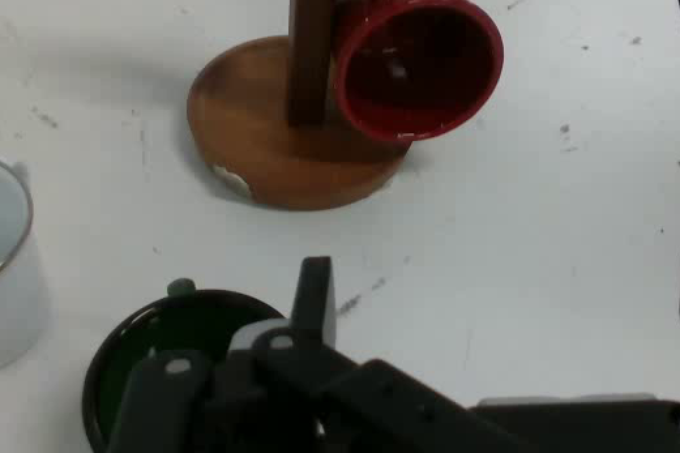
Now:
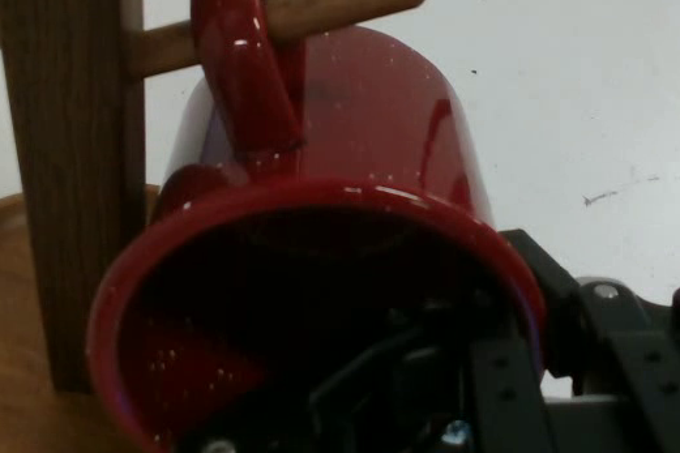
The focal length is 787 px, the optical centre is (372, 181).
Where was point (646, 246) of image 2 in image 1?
[545, 25]
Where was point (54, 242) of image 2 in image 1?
[304, 39]
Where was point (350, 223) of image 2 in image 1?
[409, 20]
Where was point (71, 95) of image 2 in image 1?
out of view
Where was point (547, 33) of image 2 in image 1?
out of view
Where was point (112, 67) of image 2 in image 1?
out of view
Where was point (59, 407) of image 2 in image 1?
[293, 135]
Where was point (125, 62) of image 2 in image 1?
out of view
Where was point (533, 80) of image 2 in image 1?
out of view
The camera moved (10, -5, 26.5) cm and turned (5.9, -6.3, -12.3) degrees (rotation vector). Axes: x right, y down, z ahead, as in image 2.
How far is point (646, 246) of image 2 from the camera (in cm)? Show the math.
Same point in image 1: (545, 25)
Lens distortion: small
Corrected for the turn = (545, 25) rotated by (-5.9, 6.3, 12.3) degrees = (656, 154)
Disparity in y = 154 - 246 = -92 px
Pixels from centre = 154 - 181 = -27 px
Depth = (focal length × move down - pixels from centre × move ahead) / disparity = (787 × (-5) - (-27) × 26.5) / (-92) = (-3935 - (-715.5)) / (-92) = -3219.5 / (-92) = 35.0 cm
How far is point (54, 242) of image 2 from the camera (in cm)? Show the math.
Same point in image 1: (304, 39)
Lens distortion: small
Corrected for the turn = (304, 39) rotated by (-5.9, 6.3, 12.3) degrees = (413, 119)
Disparity in x = 413 - 54 = 359 px
Pixels from centre = 413 - 372 = 41 px
Depth = (focal length × move right - pixels from centre × move ahead) / disparity = (787 × 10 - 41 × 26.5) / 359 = (7870 - 1086.5) / 359 = 6783.5 / 359 = 18.9 cm
